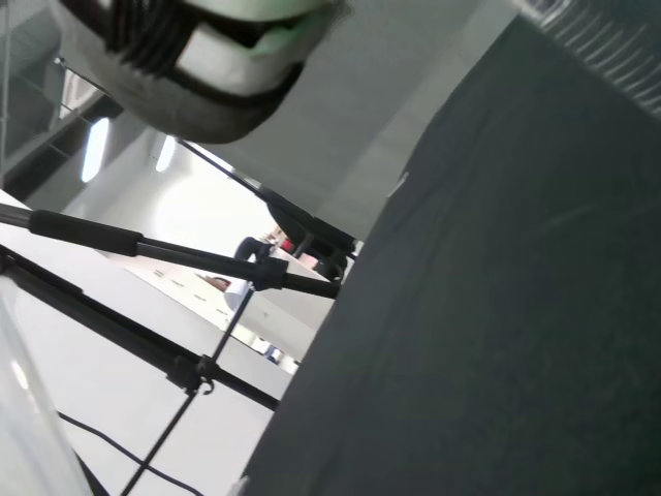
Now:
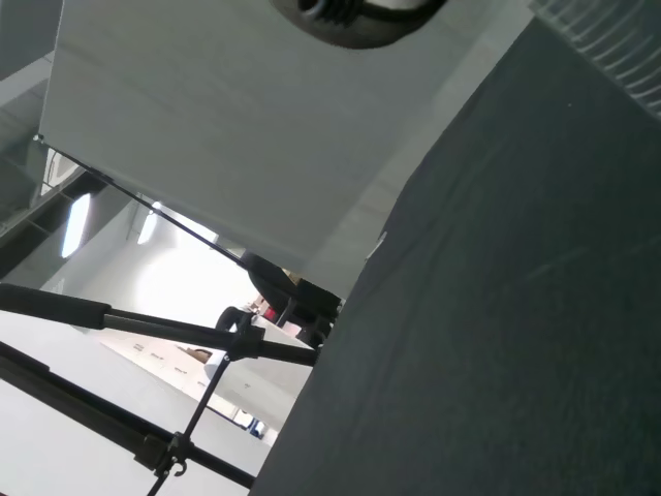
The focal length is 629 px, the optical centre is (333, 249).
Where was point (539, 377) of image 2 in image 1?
[549, 319]
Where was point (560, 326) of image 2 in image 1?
[571, 275]
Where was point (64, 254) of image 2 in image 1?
[84, 179]
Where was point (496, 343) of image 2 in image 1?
[512, 287]
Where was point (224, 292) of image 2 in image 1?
[242, 222]
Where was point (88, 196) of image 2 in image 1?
[106, 120]
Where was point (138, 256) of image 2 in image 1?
[156, 183]
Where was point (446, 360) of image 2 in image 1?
[465, 300]
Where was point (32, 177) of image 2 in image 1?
[50, 99]
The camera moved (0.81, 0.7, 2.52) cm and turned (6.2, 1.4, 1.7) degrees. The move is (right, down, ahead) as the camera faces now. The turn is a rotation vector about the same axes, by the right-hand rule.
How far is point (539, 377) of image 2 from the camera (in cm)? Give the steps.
In image 1: (549, 319)
Lens distortion: small
Without the rotation = (549, 319) rotated by (-6.2, -1.4, -1.7) degrees = (539, 382)
Disparity in y = 382 - 377 = 5 px, too small to triangulate
Depth ~ 19.5 cm
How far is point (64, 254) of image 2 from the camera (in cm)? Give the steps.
In image 1: (84, 179)
Lens distortion: small
Without the rotation = (84, 179) rotated by (-6.2, -1.4, -1.7) degrees = (67, 255)
Disparity in x = 67 - 64 = 3 px, too small to triangulate
Depth ~ 675.0 cm
